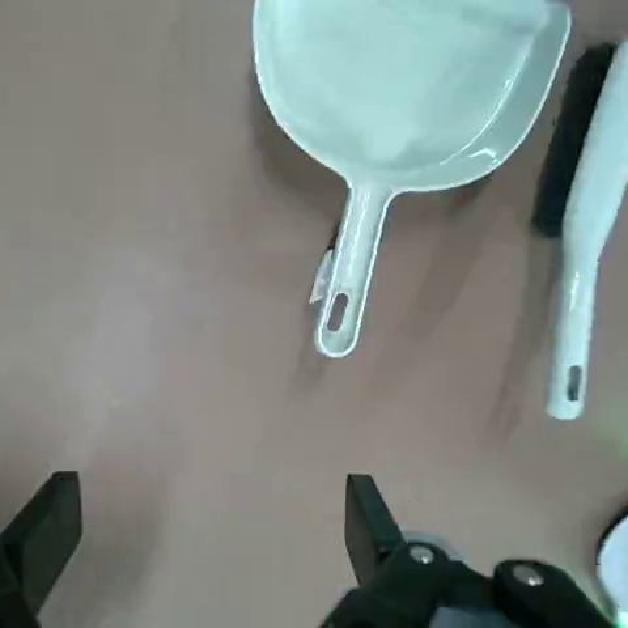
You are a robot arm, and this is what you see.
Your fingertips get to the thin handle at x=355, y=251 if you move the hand 0.086 m right, 0.073 m up and 0.226 m forward.
